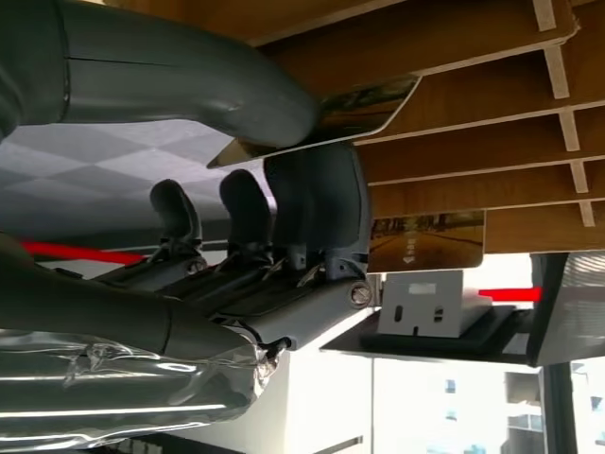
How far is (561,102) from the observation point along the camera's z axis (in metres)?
0.151

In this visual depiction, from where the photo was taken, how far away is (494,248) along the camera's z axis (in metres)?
0.249

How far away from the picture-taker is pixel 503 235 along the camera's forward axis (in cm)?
24.9

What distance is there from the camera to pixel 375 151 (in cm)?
20.9

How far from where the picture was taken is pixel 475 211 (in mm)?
216
